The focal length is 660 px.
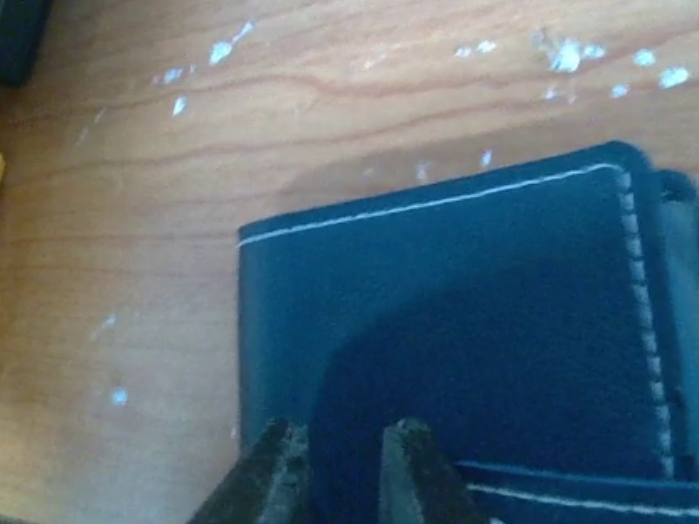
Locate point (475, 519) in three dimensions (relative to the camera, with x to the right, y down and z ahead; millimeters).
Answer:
(12, 25, 65)

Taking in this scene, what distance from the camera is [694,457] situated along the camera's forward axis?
0.245 ft

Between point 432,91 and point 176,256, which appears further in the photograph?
point 176,256

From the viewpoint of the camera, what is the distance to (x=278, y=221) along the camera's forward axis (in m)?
0.114

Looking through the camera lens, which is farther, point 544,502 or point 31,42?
point 31,42

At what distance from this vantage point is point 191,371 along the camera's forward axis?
5.79 inches

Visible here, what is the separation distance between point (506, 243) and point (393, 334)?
0.85 inches

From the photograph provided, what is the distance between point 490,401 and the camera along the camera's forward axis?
8.8 cm

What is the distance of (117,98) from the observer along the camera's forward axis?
0.563 feet

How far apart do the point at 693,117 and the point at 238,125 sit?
91 mm

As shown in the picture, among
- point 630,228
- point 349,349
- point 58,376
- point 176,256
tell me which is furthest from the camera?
point 58,376

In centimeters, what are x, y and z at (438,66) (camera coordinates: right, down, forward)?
(1.6, -3.6, 12.0)

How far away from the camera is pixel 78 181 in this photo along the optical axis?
17.7 cm

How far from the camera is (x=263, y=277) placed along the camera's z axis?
11.4 cm

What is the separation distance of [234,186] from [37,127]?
3.33 inches

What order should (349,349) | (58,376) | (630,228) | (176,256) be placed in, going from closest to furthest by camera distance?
1. (630,228)
2. (349,349)
3. (176,256)
4. (58,376)

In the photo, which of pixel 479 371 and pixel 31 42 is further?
pixel 31 42

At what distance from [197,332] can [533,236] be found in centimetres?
8.6

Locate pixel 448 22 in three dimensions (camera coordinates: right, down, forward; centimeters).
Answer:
(1.8, -4.4, 11.9)

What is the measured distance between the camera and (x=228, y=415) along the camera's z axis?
140 millimetres

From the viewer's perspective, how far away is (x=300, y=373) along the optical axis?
107 millimetres

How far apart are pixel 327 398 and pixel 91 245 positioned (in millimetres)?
96

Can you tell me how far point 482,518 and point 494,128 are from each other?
0.068 meters
